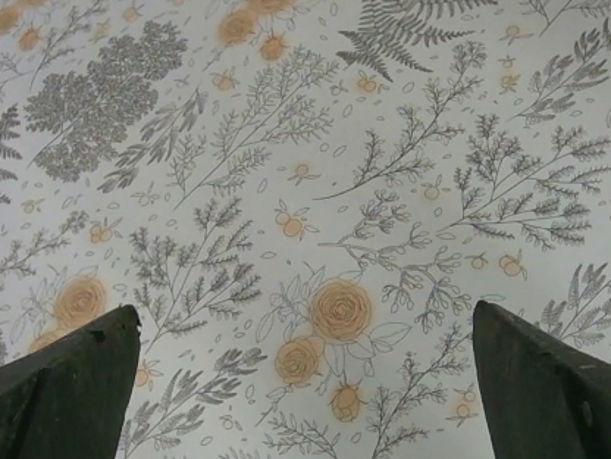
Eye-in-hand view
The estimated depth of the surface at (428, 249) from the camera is thirty-six centimetres.
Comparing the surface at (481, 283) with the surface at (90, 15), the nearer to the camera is the surface at (481, 283).
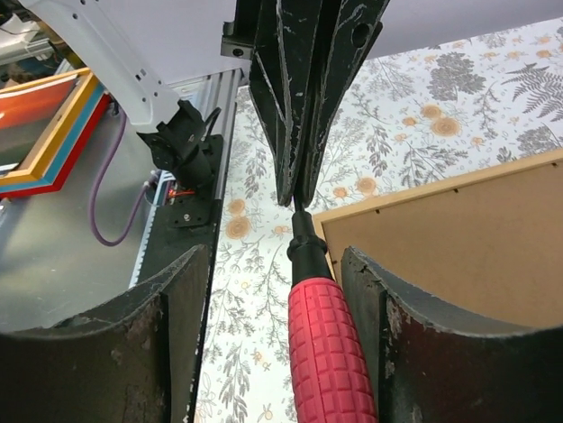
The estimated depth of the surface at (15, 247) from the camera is sixty-three centimetres.
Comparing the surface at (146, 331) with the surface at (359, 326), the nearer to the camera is the surface at (146, 331).
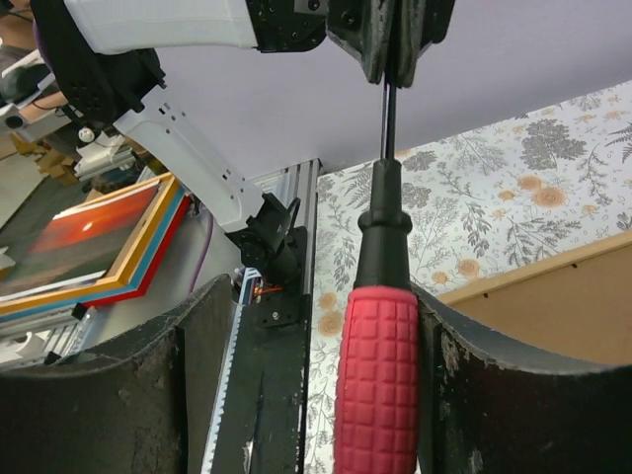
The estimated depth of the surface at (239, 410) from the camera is fifty centimetres.
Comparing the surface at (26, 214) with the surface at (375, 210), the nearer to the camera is the surface at (375, 210).
